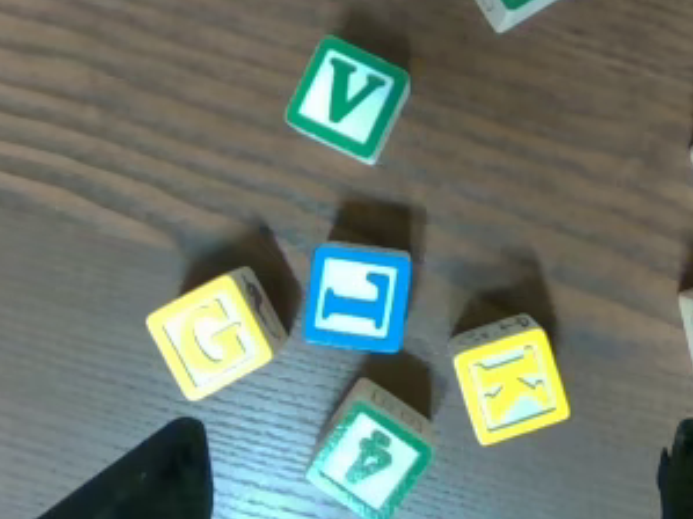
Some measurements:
<question>If a flashlight at the yellow block seen at (506,369) were aimed straight at the blue block seen at (362,276), which way across the photo would its beam point, left or right?</question>
<answer>left</answer>
<question>Putting the yellow block seen at (506,369) and the blue block seen at (362,276) in a lunchbox without changing their sideways order in the image, on which side does the blue block seen at (362,276) end up: left or right?</question>
<answer>left</answer>
